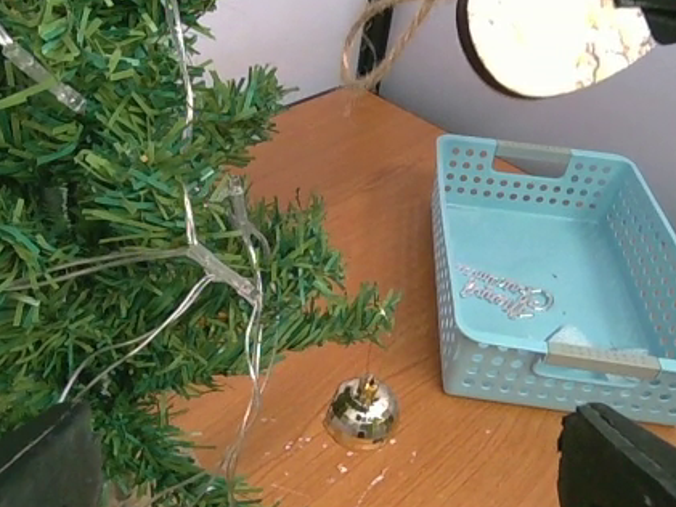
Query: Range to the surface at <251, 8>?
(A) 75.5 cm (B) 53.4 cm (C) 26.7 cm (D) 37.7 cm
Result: (A)
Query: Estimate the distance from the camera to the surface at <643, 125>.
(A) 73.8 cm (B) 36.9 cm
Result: (A)
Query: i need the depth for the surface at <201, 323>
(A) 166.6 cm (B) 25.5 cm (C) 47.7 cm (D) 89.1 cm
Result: (B)
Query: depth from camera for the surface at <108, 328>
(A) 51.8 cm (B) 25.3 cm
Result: (B)
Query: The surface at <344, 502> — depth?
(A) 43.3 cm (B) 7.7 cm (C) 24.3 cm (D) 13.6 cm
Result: (A)
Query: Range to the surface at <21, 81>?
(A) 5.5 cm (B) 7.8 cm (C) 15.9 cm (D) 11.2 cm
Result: (C)
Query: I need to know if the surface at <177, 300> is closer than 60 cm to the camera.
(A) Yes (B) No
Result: (A)
